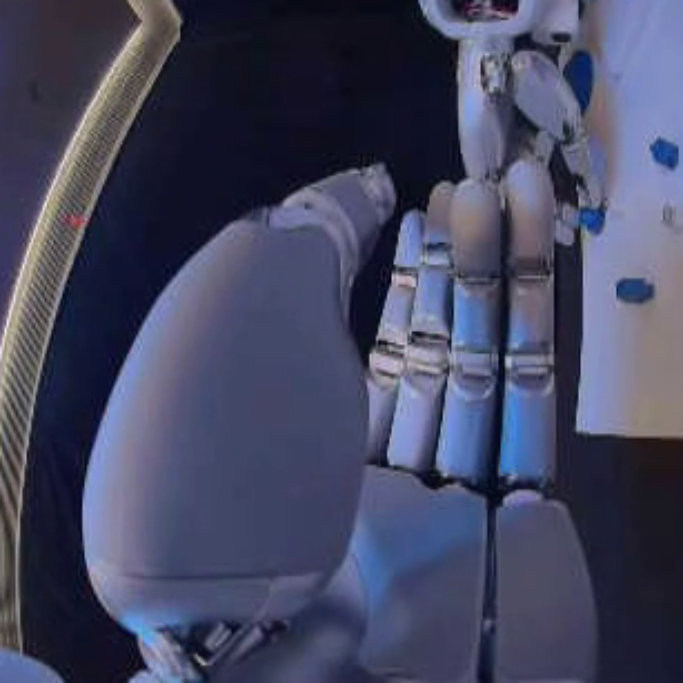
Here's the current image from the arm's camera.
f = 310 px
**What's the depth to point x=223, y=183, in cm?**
About 83.6 centimeters.

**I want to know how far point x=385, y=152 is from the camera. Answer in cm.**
Point x=385, y=152 sits about 75.3 centimeters away.

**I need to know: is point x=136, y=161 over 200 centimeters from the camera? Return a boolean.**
false

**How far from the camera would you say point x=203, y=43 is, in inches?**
Somewhere near 39.8 inches.

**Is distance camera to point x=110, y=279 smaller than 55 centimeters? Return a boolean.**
false

